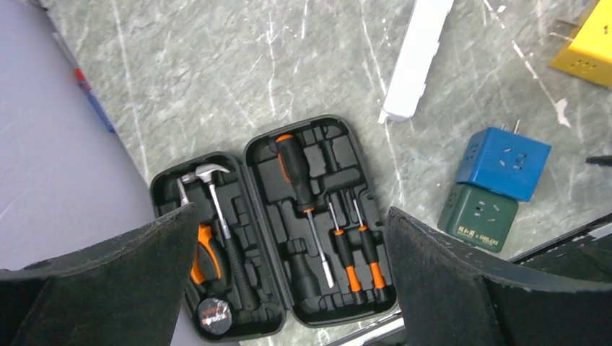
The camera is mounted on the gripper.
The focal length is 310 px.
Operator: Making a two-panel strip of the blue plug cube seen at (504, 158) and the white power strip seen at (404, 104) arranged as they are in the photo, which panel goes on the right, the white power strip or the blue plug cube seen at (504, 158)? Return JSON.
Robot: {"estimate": "the blue plug cube"}
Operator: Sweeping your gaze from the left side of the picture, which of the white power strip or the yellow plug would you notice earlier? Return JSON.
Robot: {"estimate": "the white power strip"}
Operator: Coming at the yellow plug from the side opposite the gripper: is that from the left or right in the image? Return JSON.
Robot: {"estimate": "right"}
